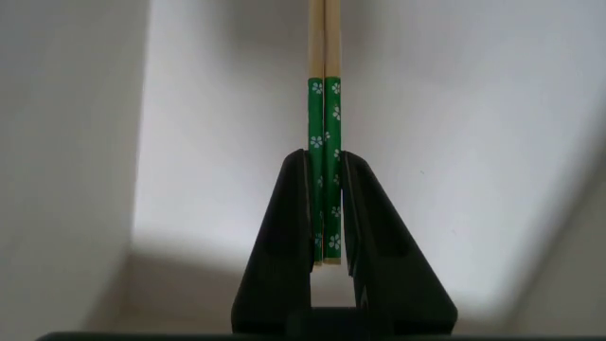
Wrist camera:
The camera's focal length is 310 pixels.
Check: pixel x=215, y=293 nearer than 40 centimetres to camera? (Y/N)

Y

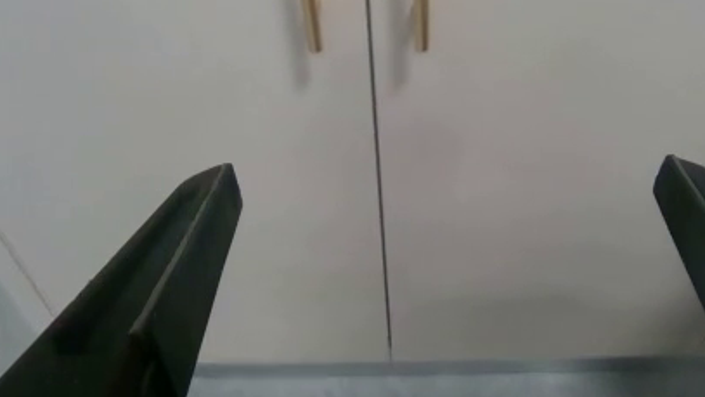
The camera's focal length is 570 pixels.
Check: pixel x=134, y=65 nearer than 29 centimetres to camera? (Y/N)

N

